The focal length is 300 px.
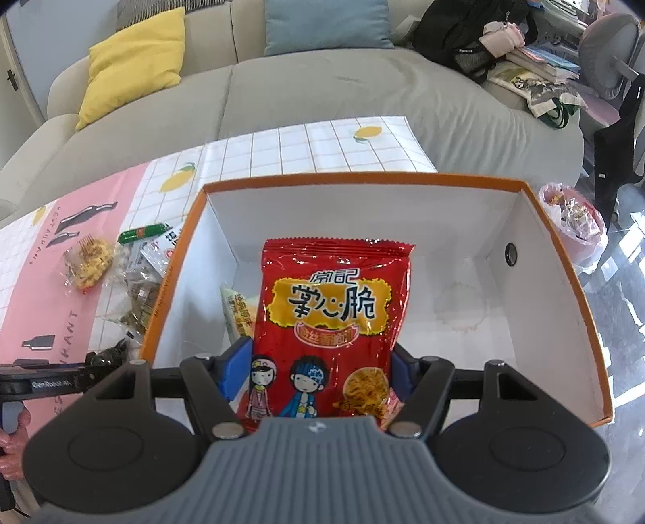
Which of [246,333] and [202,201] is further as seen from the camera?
[202,201]

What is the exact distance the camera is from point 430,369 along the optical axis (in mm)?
85

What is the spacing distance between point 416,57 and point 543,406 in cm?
97.5

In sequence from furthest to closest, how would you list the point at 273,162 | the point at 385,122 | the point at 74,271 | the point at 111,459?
the point at 385,122
the point at 273,162
the point at 74,271
the point at 111,459

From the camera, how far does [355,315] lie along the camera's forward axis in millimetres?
129

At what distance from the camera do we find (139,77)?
713 mm

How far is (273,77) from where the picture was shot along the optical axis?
2.230 feet

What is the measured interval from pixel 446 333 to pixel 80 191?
728 millimetres

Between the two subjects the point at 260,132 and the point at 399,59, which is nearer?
the point at 260,132

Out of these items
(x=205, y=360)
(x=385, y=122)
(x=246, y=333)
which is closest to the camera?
(x=205, y=360)

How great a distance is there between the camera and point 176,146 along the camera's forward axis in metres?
0.545

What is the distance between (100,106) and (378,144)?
37.75 inches

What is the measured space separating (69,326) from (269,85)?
0.679 metres

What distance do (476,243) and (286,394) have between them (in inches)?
9.91

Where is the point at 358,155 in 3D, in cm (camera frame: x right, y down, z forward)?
(6.3, -17.9, 44.0)

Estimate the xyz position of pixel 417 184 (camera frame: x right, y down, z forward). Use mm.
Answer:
(81, -71, 231)

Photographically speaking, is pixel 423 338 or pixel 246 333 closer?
pixel 246 333

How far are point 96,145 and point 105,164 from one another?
167 millimetres

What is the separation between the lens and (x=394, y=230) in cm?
27.6

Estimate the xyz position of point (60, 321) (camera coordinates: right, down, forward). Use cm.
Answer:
(-36.5, 7.1, 31.0)

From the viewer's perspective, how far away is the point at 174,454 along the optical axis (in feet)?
0.155

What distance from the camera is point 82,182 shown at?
530mm

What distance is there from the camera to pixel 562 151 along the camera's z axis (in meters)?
0.578
